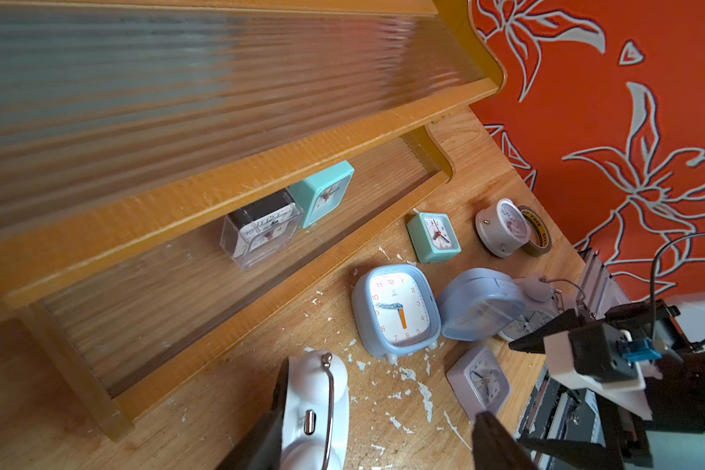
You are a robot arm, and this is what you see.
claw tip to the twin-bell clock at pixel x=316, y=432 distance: 11 centimeters.
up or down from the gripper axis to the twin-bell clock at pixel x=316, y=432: Down.
